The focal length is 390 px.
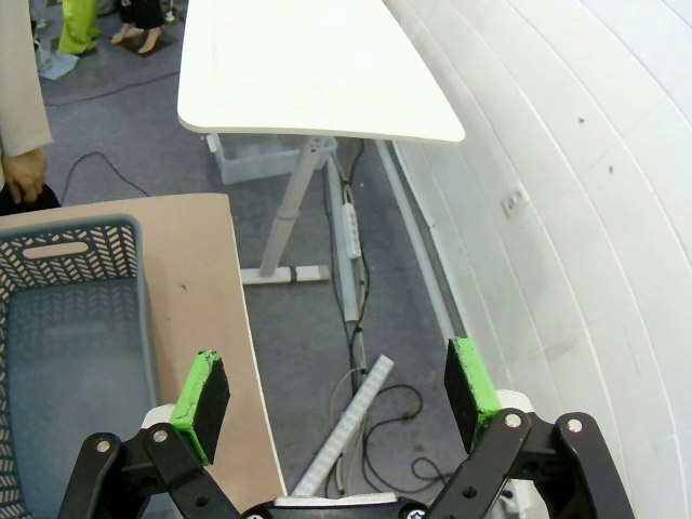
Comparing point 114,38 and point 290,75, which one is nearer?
point 290,75

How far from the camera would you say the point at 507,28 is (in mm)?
1141

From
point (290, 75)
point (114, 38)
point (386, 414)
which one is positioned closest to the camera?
point (290, 75)

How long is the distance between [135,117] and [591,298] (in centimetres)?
203.0

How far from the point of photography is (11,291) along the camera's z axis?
36.2cm

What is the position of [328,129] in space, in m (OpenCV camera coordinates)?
(-0.033, -0.251, 0.673)

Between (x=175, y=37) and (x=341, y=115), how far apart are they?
201.7 cm

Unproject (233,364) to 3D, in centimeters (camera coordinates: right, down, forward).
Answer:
(-13.3, 11.2, 43.9)

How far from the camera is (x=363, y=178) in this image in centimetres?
186.8

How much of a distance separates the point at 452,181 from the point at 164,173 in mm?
1225

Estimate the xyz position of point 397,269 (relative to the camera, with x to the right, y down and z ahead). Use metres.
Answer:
(0.219, 0.001, 1.687)

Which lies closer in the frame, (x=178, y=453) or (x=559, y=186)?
(x=178, y=453)

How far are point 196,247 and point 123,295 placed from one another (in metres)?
0.116

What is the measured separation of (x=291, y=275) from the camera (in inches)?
58.96

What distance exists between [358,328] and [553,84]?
3.677 feet

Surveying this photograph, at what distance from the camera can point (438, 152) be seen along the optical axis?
1.647 m

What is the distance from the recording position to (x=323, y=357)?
1.418 m

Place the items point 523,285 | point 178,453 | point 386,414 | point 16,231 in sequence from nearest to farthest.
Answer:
point 178,453 < point 16,231 < point 523,285 < point 386,414

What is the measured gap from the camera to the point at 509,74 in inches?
46.73

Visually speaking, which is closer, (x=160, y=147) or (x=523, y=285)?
(x=523, y=285)

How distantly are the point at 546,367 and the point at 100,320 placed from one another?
1285mm

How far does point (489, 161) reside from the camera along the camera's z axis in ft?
4.485

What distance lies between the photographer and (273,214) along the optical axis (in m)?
1.620
